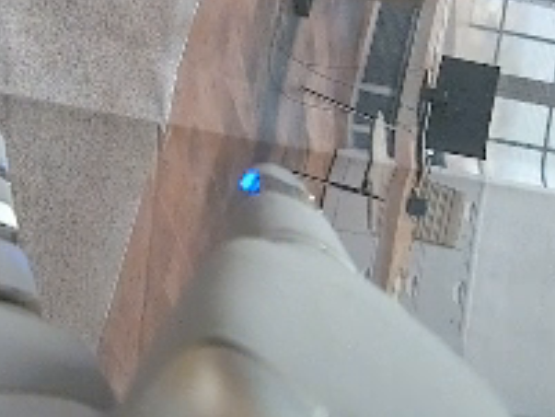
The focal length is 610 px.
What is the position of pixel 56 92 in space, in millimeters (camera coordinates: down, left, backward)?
(-80, 163, -449)

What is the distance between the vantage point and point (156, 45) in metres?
0.487

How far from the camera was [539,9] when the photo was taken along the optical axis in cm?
65.1

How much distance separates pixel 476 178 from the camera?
63.3 centimetres

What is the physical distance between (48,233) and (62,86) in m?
0.107

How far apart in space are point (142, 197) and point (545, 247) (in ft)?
1.187

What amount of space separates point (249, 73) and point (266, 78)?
0.049 ft

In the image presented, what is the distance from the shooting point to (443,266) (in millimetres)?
624

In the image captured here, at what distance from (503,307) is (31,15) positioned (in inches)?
18.32

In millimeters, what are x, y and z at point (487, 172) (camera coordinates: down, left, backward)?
(-33, -163, -638)

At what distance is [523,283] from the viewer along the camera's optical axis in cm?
66.1

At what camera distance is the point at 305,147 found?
55.6cm

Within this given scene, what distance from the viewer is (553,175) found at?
0.669 metres

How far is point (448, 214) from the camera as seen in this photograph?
0.623 metres

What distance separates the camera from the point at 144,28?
48.2 cm

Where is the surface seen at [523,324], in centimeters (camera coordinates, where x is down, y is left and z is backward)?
(8.6, -18.9, -66.4)
